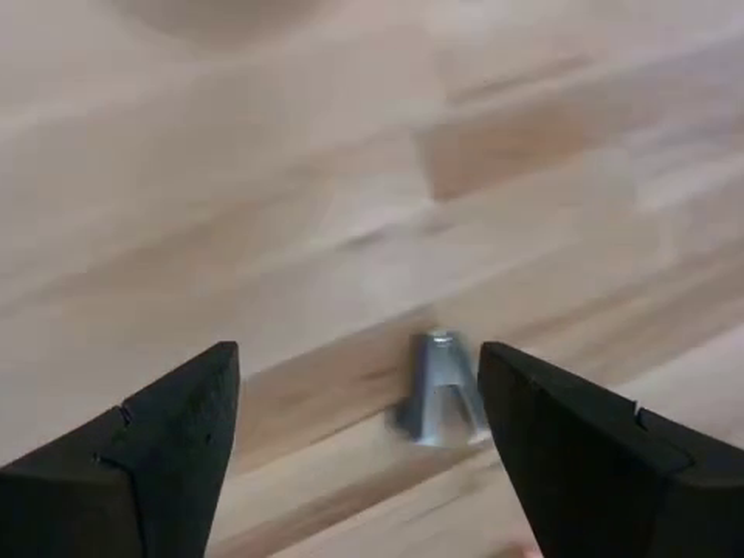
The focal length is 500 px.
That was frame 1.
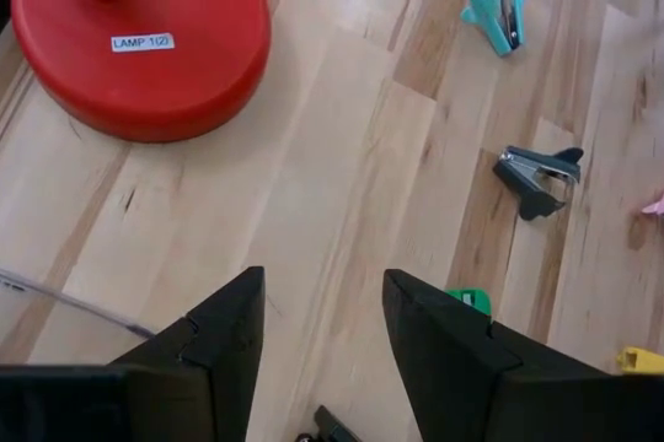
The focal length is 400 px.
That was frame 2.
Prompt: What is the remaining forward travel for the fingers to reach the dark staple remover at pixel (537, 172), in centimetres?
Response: 19.0

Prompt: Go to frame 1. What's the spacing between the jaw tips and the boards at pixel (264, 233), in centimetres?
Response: 13.1

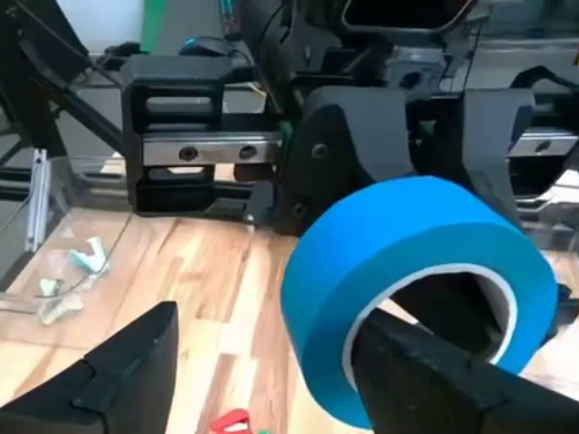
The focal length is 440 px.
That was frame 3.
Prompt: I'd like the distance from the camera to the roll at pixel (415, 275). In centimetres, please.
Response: 9.3

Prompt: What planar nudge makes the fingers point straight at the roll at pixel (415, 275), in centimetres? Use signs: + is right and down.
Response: (3.0, -1.6)

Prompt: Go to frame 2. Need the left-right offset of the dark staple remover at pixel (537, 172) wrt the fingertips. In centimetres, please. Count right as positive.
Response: 17.1

